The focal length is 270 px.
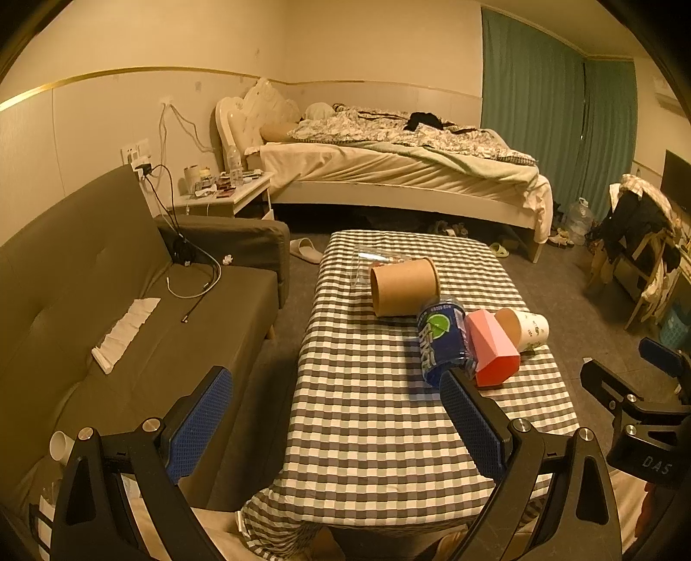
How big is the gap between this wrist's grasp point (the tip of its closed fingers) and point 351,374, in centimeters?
20.6

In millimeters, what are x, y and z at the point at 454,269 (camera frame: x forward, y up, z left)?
(503, 52, -243)

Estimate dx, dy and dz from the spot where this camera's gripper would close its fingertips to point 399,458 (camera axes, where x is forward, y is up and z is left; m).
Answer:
(0.106, -0.137, -0.068)

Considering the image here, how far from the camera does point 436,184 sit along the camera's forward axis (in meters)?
1.333

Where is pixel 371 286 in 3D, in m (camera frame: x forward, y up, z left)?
(0.405, 0.014, -0.056)

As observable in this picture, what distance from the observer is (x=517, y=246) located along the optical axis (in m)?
1.602

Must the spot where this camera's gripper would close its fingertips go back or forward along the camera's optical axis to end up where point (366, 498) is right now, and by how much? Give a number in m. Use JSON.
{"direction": "forward", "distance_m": 0.074}

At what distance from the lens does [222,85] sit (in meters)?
1.168

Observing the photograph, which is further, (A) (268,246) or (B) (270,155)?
(B) (270,155)

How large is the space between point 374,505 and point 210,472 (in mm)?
435

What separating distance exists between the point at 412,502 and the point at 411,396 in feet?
0.428

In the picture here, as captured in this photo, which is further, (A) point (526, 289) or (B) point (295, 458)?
(A) point (526, 289)

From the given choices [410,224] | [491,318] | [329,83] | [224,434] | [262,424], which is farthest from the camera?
[329,83]

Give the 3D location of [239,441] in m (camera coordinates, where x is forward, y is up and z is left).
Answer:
(0.699, -0.454, 0.299)

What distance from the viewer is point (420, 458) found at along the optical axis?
0.769 feet

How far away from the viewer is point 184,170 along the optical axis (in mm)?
1031

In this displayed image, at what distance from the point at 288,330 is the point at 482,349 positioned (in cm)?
87.1

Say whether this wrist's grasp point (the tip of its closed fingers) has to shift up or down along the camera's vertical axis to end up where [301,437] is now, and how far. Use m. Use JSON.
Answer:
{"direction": "down", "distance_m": 0.119}

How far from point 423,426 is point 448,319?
13.1 centimetres

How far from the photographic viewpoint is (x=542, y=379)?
0.957 feet

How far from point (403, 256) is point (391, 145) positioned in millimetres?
1110

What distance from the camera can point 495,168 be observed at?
1.197 m

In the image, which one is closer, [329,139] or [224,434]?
[224,434]

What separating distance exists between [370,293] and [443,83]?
2884mm

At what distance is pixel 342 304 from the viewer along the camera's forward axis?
423 mm

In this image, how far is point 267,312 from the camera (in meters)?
0.824

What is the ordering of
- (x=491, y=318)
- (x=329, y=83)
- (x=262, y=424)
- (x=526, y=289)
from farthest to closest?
(x=329, y=83) > (x=526, y=289) > (x=262, y=424) > (x=491, y=318)
